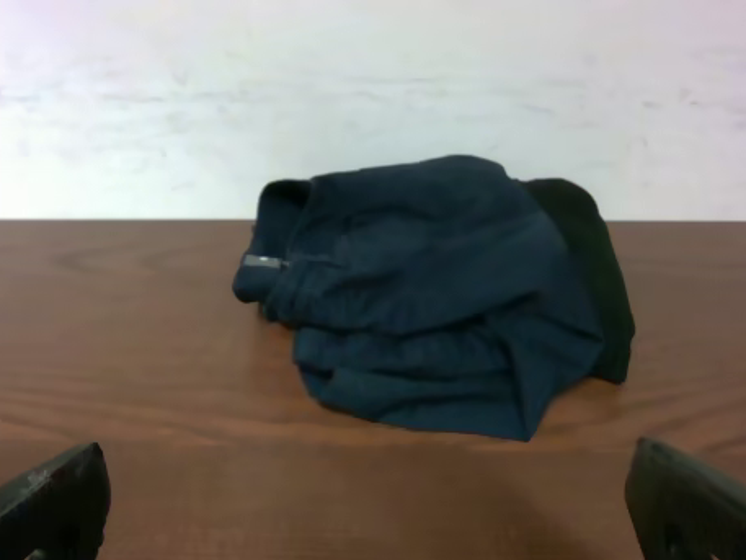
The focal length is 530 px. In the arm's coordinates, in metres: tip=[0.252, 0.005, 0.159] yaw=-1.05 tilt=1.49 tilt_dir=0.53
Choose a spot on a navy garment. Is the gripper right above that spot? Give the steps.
Navy garment: pixel (408, 263)
Where the gripper would land: below the picture
Error right in the picture ≈ 0.028 m
Error up in the picture ≈ 0.290 m
Picture right, in the arm's axes = (cos(yaw), sin(yaw)) = (cos(-1.05), sin(-1.05)) = (0.498, -0.867)
Picture up, in the arm's axes = (-sin(yaw), cos(yaw)) = (0.867, 0.498)
Move = error right · picture right + error up · picture up = 0.028 · (0.498, -0.867) + 0.290 · (0.867, 0.498) = (0.265, 0.120) m
Target = tip + move = (0.252, 0.005) + (0.265, 0.120) = (0.517, 0.125) m
Distance to move = √(0.265² + 0.120²) = 0.291 m
Lined up (within 0.02 m)? 0.291 ≥ 0.02, so no
